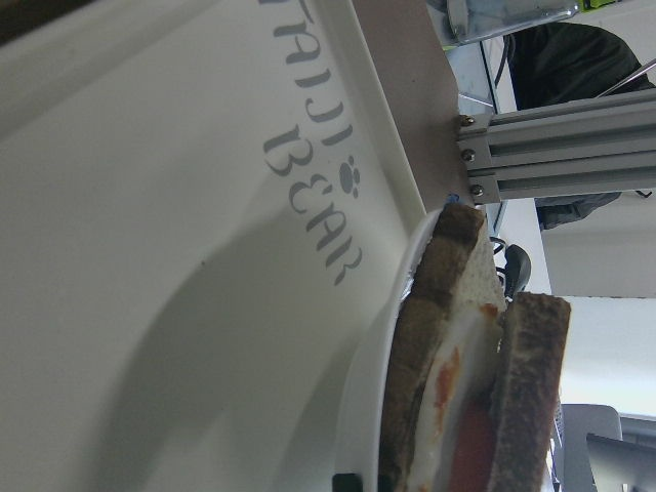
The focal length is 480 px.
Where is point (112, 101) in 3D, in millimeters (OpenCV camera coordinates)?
(-59, -40, 129)

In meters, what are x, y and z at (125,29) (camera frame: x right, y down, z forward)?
(-0.056, -0.061, 0.132)

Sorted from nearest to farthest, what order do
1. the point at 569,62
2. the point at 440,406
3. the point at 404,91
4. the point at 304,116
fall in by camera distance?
the point at 440,406
the point at 304,116
the point at 404,91
the point at 569,62

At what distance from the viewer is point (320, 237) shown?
211 millimetres

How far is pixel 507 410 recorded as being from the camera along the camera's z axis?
0.426 feet

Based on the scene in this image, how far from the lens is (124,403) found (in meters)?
0.13

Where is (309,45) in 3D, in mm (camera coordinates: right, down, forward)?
(-9, -89, 208)

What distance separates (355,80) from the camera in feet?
0.77

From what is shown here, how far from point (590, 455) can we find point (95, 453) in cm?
100.4

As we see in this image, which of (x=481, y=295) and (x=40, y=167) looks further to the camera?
(x=481, y=295)

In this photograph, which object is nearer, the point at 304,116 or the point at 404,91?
the point at 304,116

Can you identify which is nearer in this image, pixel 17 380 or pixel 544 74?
pixel 17 380

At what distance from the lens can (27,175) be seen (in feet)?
0.36

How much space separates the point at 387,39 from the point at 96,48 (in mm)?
190

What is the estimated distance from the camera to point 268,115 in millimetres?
184

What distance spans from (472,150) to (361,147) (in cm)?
15.5

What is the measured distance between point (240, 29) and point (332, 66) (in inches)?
2.44

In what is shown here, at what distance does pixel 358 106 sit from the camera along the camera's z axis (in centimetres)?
24.2

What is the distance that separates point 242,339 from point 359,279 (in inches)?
3.36

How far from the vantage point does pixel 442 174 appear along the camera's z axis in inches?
13.38

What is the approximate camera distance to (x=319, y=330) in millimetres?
207

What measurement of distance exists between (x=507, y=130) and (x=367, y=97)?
0.505 feet

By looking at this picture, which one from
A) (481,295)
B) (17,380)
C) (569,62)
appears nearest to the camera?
(17,380)
